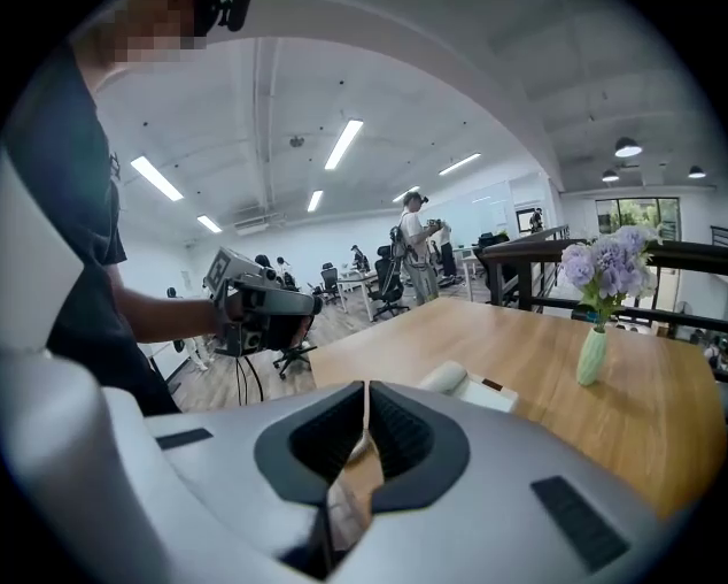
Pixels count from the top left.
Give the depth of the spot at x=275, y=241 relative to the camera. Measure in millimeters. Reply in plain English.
The depth of the spot at x=275, y=241 is 4623 millimeters.
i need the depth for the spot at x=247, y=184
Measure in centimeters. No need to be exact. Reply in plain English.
The depth of the spot at x=247, y=184 is 301 centimeters.
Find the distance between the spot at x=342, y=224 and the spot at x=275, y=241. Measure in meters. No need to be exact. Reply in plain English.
From the spot at x=342, y=224 to the spot at x=275, y=241 it is 2.11 meters.
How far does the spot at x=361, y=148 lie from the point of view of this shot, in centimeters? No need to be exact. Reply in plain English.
The range from the camera to the spot at x=361, y=148 is 314 centimeters.
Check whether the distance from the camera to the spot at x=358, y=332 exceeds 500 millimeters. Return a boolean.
True
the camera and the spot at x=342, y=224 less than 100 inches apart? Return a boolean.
False
